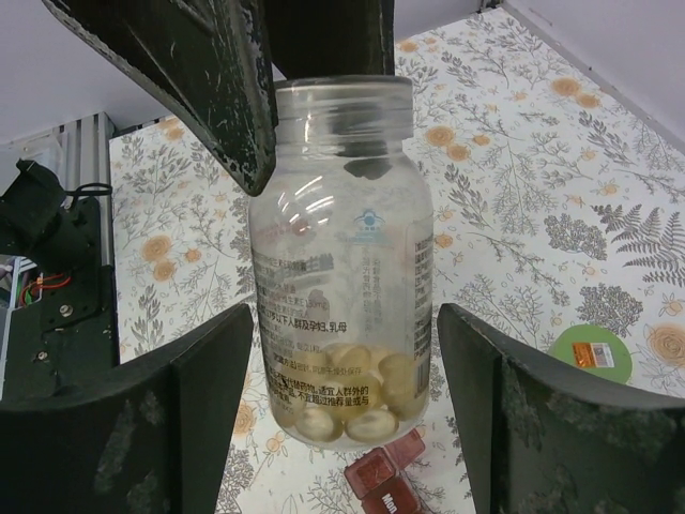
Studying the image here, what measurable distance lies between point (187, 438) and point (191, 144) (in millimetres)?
624

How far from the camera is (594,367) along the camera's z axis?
0.286m

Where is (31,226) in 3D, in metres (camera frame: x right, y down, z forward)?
(-0.331, -0.037, 0.435)

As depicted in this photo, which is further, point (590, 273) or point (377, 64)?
point (590, 273)

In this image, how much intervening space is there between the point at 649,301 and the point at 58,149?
2.734 feet

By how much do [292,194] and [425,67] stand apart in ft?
2.139

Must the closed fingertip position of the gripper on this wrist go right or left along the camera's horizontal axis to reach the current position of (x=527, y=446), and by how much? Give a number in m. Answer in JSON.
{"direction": "right", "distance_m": 0.035}

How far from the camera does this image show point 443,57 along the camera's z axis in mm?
673

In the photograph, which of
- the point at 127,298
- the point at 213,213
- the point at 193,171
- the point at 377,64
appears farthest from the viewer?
the point at 193,171

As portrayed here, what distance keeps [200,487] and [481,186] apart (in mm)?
489

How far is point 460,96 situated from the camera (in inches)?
24.24

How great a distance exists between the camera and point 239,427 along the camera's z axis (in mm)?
401

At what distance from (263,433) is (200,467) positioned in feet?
1.053

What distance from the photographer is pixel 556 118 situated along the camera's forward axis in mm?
567

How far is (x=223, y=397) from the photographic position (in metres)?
0.115

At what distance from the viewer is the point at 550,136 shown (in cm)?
55.0

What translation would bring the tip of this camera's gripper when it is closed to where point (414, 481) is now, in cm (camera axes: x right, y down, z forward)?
(6.0, 16.9, 20.8)

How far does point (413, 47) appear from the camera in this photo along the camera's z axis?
0.697 metres

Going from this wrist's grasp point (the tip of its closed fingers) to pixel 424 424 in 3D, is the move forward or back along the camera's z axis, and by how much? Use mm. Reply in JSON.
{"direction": "forward", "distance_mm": 232}

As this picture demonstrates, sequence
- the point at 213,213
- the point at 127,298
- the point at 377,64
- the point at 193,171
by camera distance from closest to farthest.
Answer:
the point at 377,64, the point at 127,298, the point at 213,213, the point at 193,171

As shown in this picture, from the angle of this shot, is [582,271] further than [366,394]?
Yes

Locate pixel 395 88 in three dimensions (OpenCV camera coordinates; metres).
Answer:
(0.011, -0.039, 0.095)

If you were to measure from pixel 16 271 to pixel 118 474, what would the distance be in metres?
0.626

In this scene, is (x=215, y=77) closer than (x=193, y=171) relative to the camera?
Yes

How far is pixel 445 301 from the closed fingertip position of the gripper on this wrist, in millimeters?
314

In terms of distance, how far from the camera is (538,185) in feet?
1.669

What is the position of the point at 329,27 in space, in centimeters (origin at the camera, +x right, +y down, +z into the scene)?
(-0.5, -7.1, 12.7)
